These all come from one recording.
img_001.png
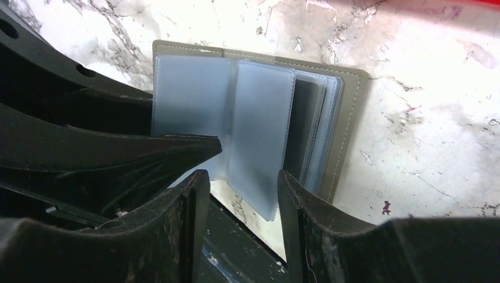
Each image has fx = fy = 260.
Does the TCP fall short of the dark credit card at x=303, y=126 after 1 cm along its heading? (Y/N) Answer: Y
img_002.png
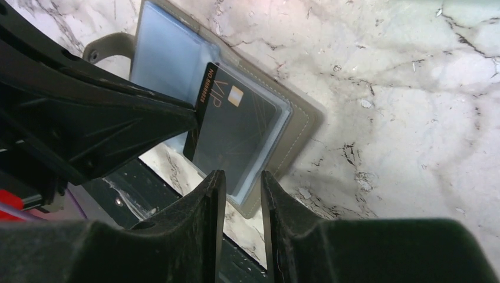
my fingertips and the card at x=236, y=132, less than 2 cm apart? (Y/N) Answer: N
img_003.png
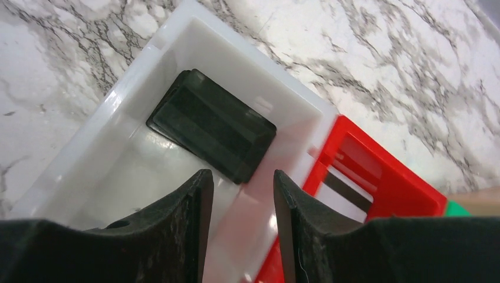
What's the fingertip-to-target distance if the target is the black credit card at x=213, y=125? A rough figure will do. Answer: Straight-line range from the fingertips to the black credit card at x=213, y=125: 7 cm.
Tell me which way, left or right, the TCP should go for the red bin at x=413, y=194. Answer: The lateral correction needed for the red bin at x=413, y=194 is to the right.
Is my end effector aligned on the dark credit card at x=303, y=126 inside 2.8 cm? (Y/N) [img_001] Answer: N
